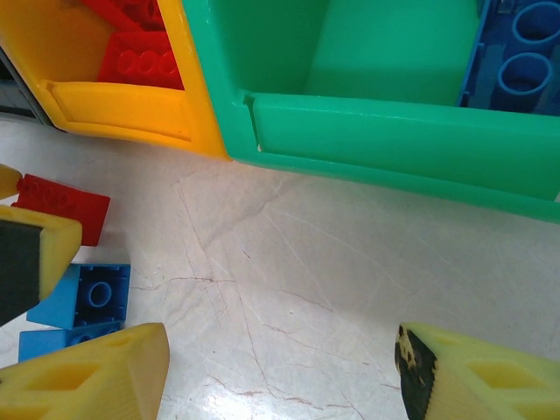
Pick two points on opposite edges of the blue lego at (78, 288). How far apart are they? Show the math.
Physical size: about 3.1 cm
Endpoints: (78, 326), (79, 264)
Size in the image = sqrt((79 - 78)^2 + (326 - 264)^2) = 62 px
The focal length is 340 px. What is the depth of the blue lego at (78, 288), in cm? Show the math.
Depth = focal length * physical size / size in the image = 340 * 3.1 / 62 = 17.0 cm
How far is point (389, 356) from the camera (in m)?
0.128
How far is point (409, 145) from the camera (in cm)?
9.8
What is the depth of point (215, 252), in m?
0.170
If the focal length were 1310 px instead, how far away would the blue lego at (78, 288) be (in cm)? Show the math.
Depth = focal length * physical size / size in the image = 1310 * 3.1 / 62 = 65.5 cm
